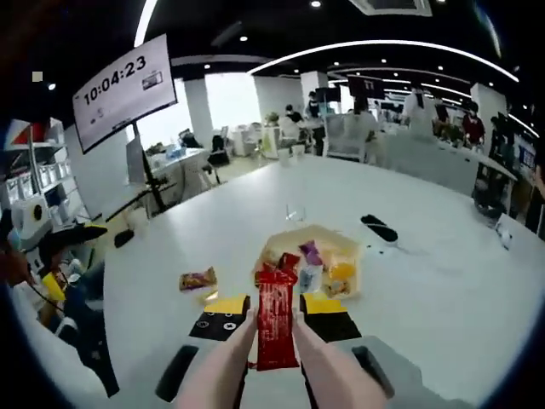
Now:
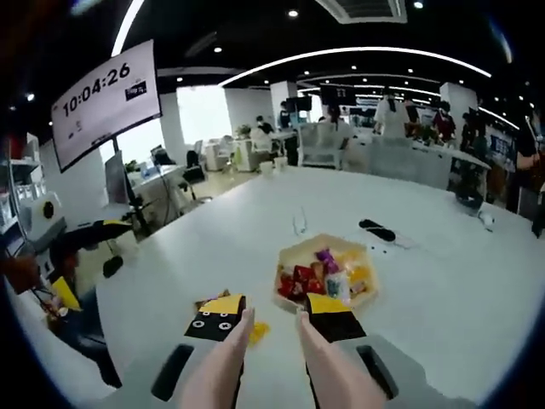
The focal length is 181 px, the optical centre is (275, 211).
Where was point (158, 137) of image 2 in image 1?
[186, 121]
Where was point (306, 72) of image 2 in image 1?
[336, 63]
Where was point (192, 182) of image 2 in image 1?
[216, 166]
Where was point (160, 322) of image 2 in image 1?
[152, 290]
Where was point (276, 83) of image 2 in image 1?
[306, 73]
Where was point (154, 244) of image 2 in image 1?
[162, 222]
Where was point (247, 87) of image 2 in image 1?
[277, 75]
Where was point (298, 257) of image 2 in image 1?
[286, 245]
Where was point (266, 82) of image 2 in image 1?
[296, 71]
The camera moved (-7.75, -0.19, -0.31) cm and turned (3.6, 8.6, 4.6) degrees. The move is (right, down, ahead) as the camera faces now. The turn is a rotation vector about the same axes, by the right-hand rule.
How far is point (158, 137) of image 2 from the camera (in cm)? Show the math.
Match in image 1: (186, 121)
Lens distortion: too large to triangulate
Estimated depth ~ 367.4 cm
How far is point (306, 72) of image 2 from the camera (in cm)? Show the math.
Match in image 1: (336, 63)
Lens distortion: too large to triangulate
Estimated depth ~ 437.5 cm
